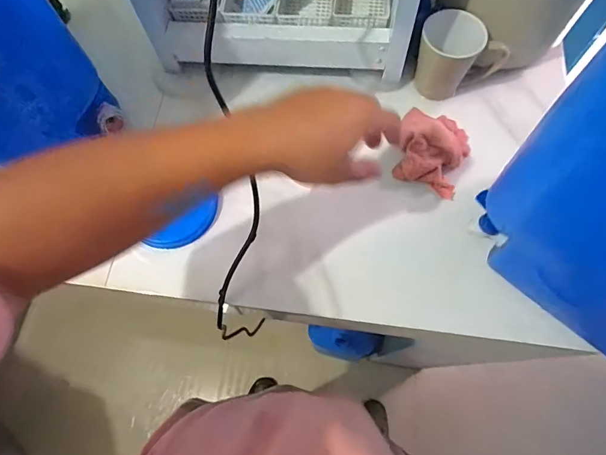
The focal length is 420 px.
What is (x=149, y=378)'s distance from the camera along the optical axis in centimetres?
146.5

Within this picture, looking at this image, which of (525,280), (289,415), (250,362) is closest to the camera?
(289,415)

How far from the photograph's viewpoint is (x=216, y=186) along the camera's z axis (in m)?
0.314

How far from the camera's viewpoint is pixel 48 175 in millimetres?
259

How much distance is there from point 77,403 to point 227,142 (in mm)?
1295

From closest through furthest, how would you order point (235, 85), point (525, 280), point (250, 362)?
point (525, 280) → point (235, 85) → point (250, 362)

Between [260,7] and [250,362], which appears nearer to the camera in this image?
[260,7]

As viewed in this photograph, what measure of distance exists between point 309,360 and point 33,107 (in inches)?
44.99

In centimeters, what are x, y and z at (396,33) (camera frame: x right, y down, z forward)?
(11.9, -24.6, 51.6)

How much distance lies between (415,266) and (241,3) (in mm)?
450

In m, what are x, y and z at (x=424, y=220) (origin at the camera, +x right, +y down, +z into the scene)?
(0.159, -0.010, 0.543)

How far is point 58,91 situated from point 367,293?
1.419ft

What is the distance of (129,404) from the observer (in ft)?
4.755

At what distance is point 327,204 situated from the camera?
0.537 metres

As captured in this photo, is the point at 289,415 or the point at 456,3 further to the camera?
the point at 456,3

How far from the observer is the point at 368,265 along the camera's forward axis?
53.9cm

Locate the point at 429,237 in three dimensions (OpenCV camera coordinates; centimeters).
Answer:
(16.5, 1.2, 54.4)

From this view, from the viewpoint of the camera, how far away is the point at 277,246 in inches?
20.96

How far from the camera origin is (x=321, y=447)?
12.82 inches

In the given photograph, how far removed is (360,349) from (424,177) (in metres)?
0.552

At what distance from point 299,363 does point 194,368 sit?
0.376m

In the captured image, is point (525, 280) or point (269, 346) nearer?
point (525, 280)

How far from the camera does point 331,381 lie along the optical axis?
4.322 ft
